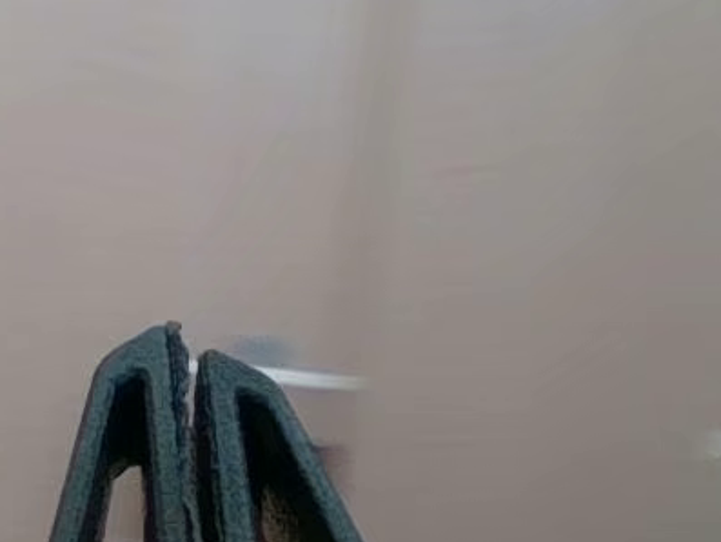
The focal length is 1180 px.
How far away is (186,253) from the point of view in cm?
151.7

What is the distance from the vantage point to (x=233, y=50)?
1550 mm

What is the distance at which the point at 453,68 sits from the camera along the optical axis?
164.0 centimetres

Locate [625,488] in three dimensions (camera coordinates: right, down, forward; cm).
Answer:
(30.4, 25.8, 146.7)

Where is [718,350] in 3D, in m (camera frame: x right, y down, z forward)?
(0.398, 0.096, 1.475)

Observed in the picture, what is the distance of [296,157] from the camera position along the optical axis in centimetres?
157.5

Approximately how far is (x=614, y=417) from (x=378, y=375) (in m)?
0.28

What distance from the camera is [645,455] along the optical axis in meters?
1.46

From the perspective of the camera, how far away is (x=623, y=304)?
151.0cm

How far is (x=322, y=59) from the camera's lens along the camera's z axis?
1.59m

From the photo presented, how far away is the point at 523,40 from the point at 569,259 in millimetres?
301

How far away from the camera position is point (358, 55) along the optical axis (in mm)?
1606

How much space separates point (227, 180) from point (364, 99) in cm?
20.9

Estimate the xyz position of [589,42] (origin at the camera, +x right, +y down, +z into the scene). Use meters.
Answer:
(0.273, -0.280, 1.628)

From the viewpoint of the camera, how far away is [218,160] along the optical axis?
60.57 inches

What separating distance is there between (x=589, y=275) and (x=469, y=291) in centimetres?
14.8
